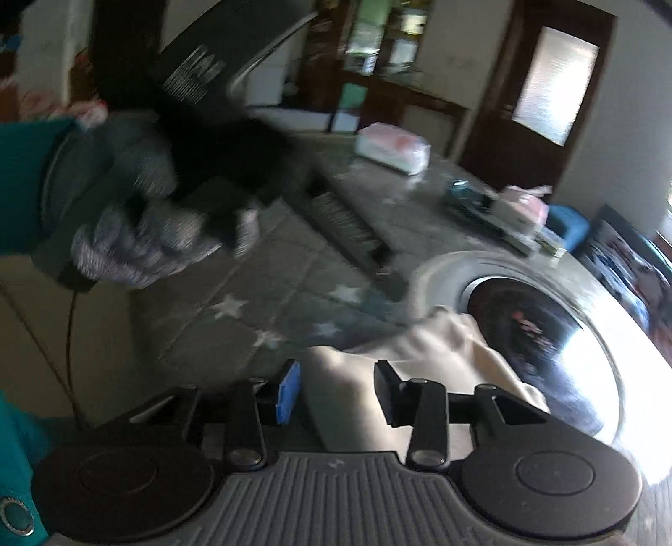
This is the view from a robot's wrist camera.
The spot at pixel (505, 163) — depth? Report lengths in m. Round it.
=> 2.1
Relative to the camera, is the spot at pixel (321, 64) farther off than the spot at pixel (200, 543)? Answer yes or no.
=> Yes
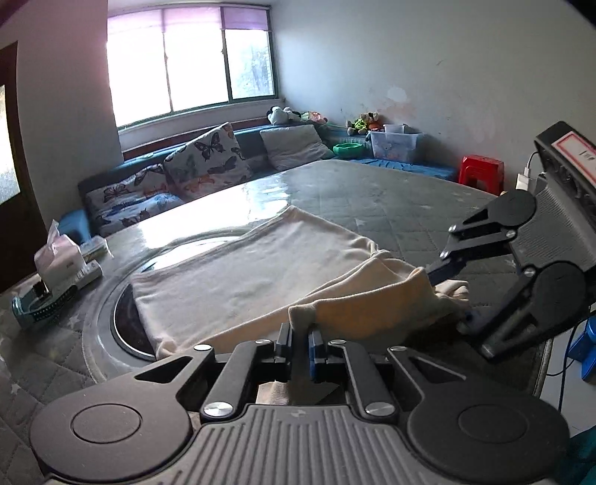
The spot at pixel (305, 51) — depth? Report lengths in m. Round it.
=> 2.5
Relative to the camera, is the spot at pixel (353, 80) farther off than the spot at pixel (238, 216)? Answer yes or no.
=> Yes
